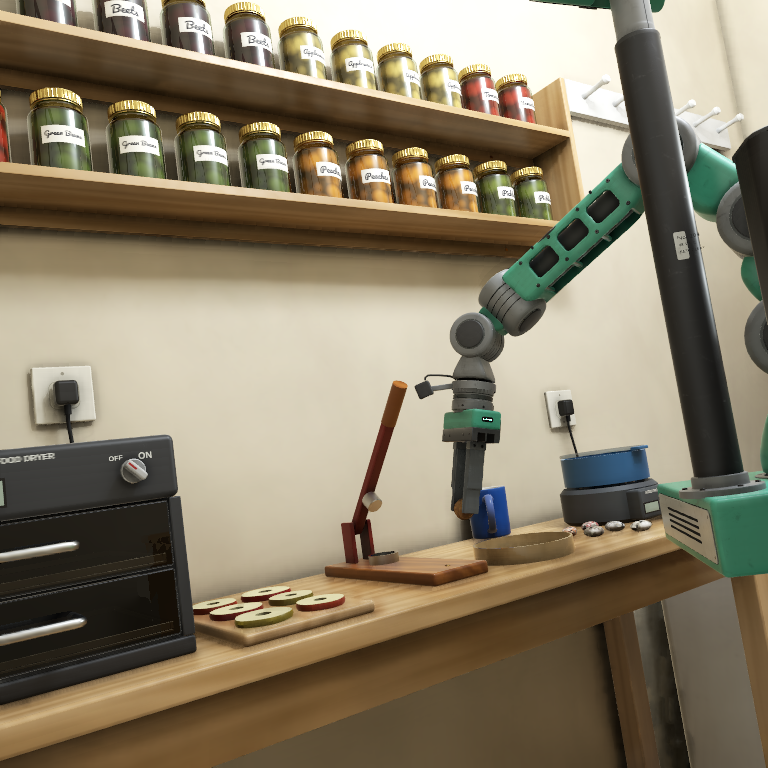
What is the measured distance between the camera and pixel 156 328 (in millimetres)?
1195

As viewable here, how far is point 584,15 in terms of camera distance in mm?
2015

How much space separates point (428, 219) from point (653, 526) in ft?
2.283

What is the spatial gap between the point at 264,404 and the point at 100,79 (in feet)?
1.929

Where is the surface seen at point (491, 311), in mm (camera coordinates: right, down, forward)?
(167, -112, 1143)

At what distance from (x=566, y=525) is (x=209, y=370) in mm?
765

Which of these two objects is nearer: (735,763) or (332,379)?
(332,379)

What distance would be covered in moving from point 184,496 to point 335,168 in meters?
0.627

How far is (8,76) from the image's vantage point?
3.665ft

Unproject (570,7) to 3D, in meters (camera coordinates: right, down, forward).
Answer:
(0.502, -1.014, 1.985)

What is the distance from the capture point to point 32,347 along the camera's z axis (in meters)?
1.085

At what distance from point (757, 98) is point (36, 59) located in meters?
2.166

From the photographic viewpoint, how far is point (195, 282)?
1246 millimetres

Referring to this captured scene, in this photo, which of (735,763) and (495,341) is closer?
(495,341)

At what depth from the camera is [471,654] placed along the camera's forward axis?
966 millimetres

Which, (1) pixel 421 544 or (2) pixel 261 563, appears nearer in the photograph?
(2) pixel 261 563

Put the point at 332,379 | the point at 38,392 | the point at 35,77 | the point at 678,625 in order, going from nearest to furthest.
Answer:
the point at 38,392 < the point at 35,77 < the point at 332,379 < the point at 678,625

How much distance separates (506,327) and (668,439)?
0.979 m

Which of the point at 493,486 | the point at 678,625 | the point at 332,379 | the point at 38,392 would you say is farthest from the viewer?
the point at 678,625

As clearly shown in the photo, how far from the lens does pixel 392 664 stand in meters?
0.897

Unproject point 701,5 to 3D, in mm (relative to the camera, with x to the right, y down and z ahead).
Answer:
(1031, -1229, 2393)

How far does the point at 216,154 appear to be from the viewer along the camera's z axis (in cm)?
118.6

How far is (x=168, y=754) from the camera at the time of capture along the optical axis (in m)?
0.736
